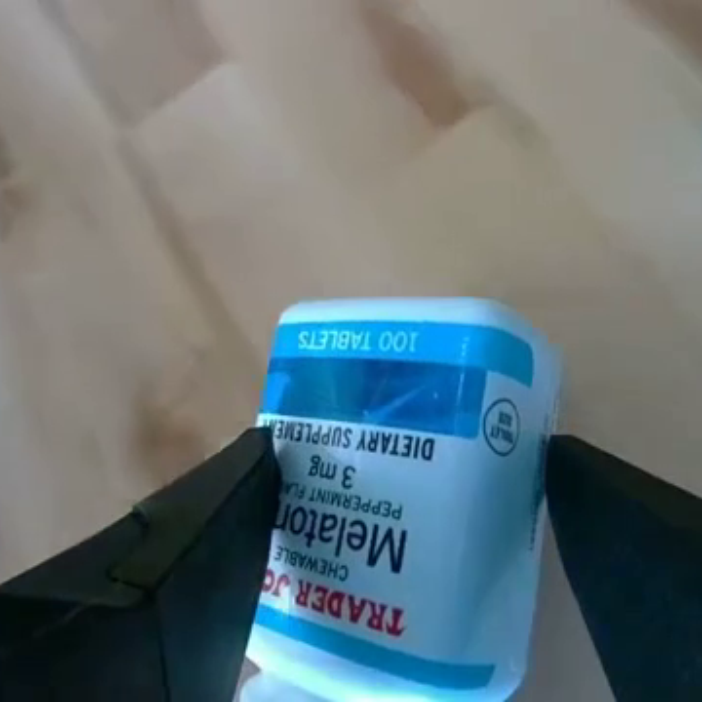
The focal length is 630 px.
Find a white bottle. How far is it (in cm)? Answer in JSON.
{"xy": [410, 381], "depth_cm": 9.1}
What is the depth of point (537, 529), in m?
0.098
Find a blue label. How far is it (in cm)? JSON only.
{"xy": [431, 342], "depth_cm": 9.1}
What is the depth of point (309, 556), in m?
0.092
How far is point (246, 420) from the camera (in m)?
0.139
